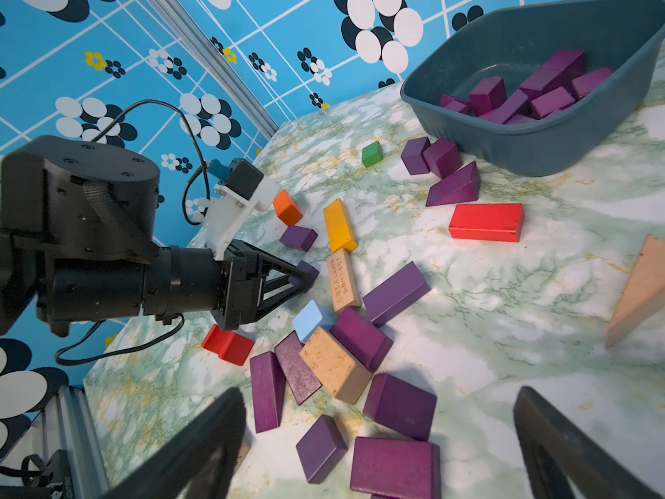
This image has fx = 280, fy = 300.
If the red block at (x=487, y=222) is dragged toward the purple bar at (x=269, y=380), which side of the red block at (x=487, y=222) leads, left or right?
left
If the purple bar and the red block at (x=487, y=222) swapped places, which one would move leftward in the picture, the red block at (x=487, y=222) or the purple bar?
the red block
